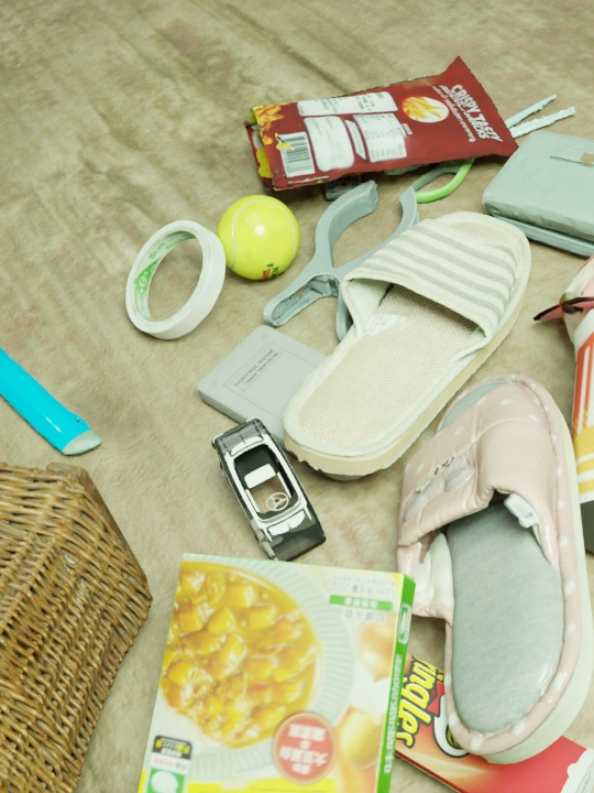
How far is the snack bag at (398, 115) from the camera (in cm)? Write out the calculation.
Edges: (251, 143), (495, 105)
True size across the line of sight ≈ 20.5 cm
Apparent size = sqrt((495 - 251)^2 + (143 - 105)^2) = 247 px
Focal length ≈ 1010 px
Depth = focal length * true size / apparent size = 1010 * 20.5 / 247 = 83.8 cm
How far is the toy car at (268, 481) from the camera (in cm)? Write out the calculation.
Edges: (235, 426), (300, 555)
True size across the line of sight ≈ 9.1 cm
Apparent size = sqrt((300 - 235)^2 + (555 - 426)^2) = 144 px
Depth = focal length * true size / apparent size = 1010 * 9.1 / 144 = 63.8 cm
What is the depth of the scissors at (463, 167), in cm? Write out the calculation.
Edges: (412, 187), (576, 109)
True size across the line of sight ≈ 15.2 cm
Apparent size = sqrt((576 - 412)^2 + (187 - 109)^2) = 182 px
Depth = focal length * true size / apparent size = 1010 * 15.2 / 182 = 84.4 cm
